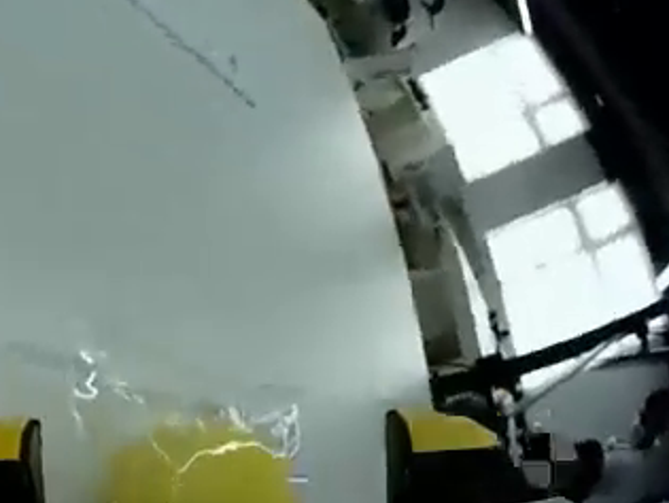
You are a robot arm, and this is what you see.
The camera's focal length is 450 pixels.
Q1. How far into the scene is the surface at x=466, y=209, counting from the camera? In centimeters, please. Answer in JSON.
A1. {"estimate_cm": 494.3}

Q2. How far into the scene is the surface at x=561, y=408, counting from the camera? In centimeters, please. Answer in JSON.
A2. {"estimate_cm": 381.0}

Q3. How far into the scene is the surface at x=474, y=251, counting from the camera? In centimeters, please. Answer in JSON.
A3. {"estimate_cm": 478.7}

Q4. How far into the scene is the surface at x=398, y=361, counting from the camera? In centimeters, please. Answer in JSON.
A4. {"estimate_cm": 54.7}

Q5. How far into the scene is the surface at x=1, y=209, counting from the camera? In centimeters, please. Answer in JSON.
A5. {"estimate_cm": 12.9}

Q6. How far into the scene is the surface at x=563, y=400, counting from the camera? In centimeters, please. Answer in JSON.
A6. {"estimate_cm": 382.7}

